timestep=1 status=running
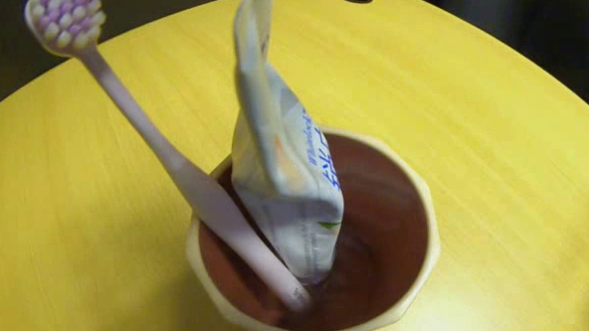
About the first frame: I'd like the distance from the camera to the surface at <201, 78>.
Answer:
326 mm
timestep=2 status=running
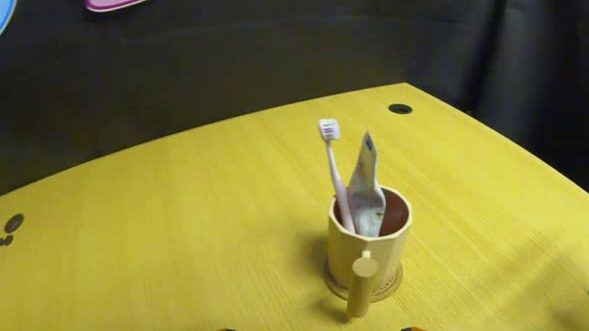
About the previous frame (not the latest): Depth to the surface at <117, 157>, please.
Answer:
261 mm
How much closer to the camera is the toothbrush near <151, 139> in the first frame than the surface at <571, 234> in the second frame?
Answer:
237 mm
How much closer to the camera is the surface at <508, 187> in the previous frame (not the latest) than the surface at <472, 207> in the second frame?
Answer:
153 mm
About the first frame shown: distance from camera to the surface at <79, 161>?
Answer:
259 mm
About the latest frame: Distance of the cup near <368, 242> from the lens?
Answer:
248 mm
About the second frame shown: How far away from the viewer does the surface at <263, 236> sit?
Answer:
385 mm
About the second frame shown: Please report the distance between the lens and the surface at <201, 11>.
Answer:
457 mm
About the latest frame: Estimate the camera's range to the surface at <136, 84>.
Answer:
501 mm
